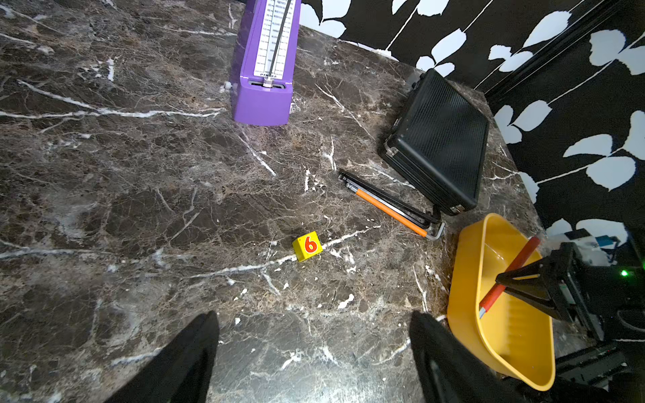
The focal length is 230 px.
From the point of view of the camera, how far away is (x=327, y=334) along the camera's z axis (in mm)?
295

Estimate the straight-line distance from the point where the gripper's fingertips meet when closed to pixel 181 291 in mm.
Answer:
226

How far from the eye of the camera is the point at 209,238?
11.16 inches

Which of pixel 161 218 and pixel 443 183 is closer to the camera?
pixel 161 218

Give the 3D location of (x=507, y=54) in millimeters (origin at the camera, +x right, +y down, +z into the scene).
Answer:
(544, -382, 648)

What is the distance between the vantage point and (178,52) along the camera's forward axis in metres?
0.367

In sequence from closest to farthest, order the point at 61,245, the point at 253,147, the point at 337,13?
1. the point at 61,245
2. the point at 253,147
3. the point at 337,13

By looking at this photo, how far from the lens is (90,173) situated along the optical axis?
263 millimetres

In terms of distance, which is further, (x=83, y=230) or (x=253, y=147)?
(x=253, y=147)

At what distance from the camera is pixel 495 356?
0.318 metres

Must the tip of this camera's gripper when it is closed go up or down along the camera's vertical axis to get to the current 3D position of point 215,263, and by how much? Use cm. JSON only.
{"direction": "down", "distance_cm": 2.7}

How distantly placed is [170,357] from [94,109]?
14.13 inches

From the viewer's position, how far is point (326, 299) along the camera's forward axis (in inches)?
12.24

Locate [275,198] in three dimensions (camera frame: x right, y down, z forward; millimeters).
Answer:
(-63, 3, 335)

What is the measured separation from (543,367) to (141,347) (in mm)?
553

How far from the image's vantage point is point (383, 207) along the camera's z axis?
40.2 cm

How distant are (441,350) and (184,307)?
263 millimetres

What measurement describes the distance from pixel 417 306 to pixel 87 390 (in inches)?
15.83

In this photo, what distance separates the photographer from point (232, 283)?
27.5 centimetres

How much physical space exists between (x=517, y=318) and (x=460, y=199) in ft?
0.750

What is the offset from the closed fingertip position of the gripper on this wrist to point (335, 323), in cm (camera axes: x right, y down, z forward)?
(2.3, 11.0, 20.9)

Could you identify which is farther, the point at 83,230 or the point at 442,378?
the point at 83,230

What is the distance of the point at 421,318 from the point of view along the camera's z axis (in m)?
0.093

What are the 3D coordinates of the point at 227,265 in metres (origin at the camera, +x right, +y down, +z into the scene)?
(-0.112, 0.081, 0.280)

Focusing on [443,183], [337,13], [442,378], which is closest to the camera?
[442,378]

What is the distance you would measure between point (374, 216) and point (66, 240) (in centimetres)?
39.4

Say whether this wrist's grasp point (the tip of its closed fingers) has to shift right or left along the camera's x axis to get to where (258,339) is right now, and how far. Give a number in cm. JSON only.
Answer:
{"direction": "left", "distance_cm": 7.0}
